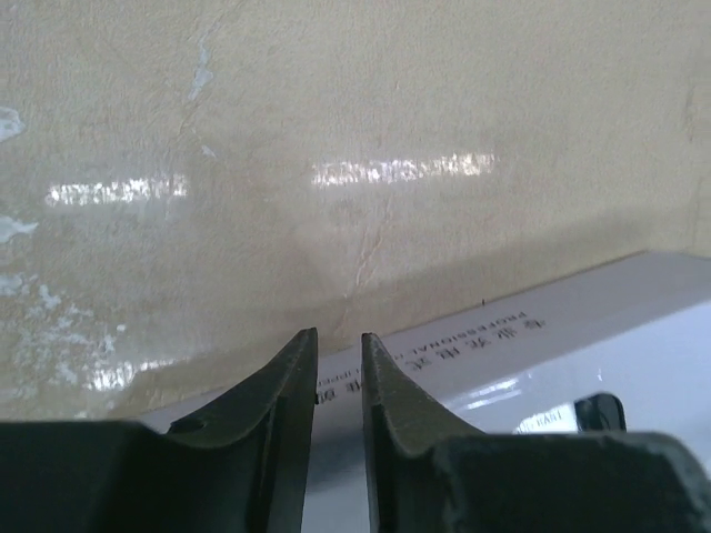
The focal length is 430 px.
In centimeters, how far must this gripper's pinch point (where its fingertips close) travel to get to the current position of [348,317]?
3.9

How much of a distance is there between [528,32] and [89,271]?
0.200 meters

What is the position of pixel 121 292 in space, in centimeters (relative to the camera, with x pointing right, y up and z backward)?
(-9.4, -0.9, -16.7)

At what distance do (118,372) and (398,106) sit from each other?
15.5cm

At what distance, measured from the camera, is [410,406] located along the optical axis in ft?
0.280

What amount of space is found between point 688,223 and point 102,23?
0.873 feet

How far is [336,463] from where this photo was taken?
12.6 cm

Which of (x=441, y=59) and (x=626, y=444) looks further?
(x=441, y=59)

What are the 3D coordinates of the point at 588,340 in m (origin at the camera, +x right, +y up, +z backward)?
(0.075, -0.024, -0.144)

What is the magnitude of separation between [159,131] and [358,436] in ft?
0.422

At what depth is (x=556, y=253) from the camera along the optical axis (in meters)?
0.200

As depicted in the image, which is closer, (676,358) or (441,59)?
(676,358)

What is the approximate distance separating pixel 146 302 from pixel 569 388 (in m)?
0.158

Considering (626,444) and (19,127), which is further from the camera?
(19,127)

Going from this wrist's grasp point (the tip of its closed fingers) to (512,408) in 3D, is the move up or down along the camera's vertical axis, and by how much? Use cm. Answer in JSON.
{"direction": "down", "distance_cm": 2.0}

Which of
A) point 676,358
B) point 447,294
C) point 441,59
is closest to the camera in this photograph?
point 676,358

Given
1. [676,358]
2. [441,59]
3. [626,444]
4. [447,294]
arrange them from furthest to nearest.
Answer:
[447,294], [441,59], [676,358], [626,444]

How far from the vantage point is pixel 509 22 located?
0.176m

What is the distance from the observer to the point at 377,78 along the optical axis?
0.170 meters

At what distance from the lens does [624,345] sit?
144 millimetres

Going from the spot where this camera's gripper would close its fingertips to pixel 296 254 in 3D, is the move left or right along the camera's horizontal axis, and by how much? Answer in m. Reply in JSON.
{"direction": "left", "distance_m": 0.019}

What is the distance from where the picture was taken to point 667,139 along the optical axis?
0.200m

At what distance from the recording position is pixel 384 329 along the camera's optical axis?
19.1cm

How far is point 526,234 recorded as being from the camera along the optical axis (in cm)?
19.5

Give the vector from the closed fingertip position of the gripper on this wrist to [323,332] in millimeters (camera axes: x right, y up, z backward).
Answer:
(-8, -2, -38)

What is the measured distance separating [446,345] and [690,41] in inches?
6.98

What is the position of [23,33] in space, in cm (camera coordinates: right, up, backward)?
(-11.5, 8.0, -14.5)
